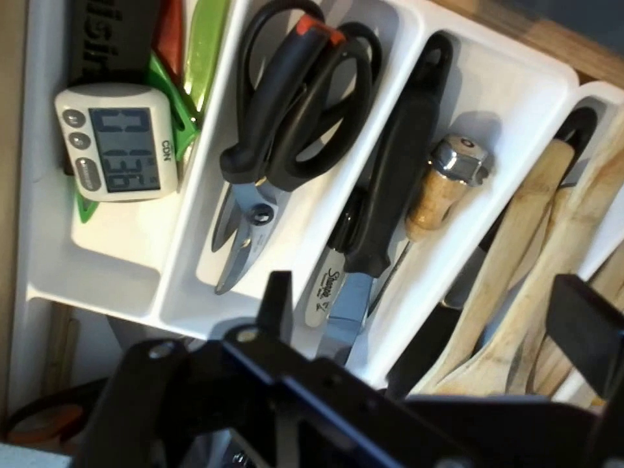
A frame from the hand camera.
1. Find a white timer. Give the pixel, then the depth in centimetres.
(x=118, y=142), 30.3 centimeters
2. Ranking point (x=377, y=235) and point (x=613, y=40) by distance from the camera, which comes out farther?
point (x=377, y=235)
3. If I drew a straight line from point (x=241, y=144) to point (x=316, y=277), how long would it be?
Straight line: 13.9 centimeters.
